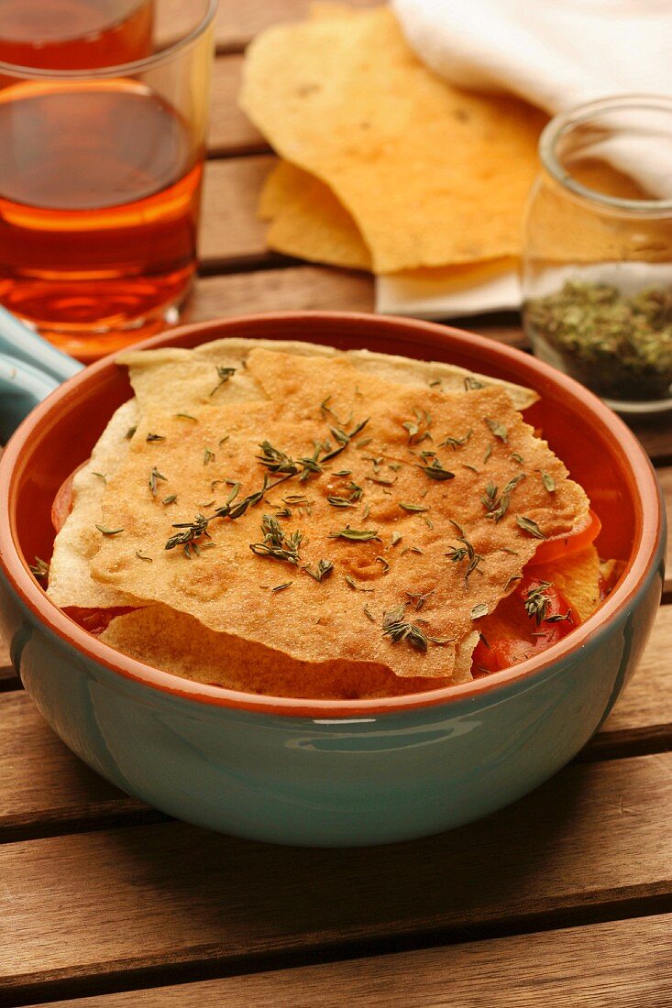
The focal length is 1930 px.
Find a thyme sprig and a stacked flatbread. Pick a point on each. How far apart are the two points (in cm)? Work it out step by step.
Thyme sprig: at (407, 630), depth ~ 44.5 cm
Stacked flatbread: at (307, 517), depth ~ 48.1 cm
Offset across the image ~ 3.5 cm
Depth offset = 48.1 - 44.5 = 3.6 cm
Total distance = sqrt(offset across the image**2 + depth offset**2) = sqrt(3.5**2 + 3.6**2) = 5.0 cm
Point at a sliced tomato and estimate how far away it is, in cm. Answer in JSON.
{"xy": [533, 626], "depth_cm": 47.6}
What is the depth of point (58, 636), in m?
0.451
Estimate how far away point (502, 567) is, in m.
0.466
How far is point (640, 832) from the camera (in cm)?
49.7
